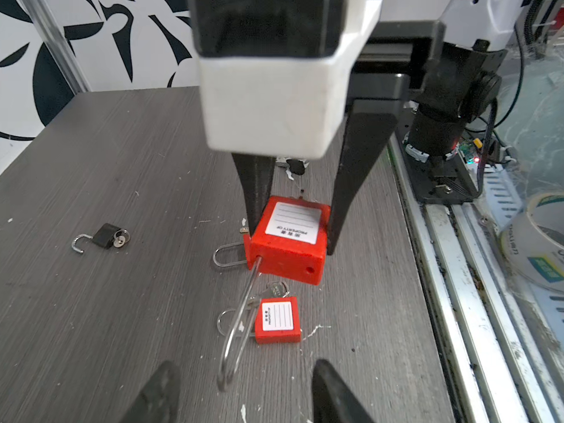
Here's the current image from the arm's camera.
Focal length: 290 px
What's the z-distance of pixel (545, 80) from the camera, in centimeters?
56.8 centimeters.

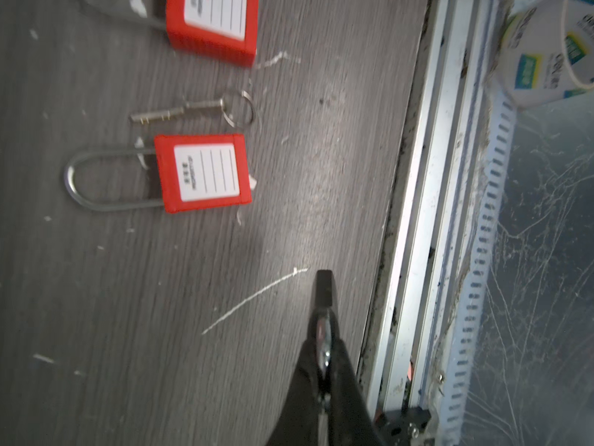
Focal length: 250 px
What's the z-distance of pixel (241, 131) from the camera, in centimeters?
16.4 centimeters.

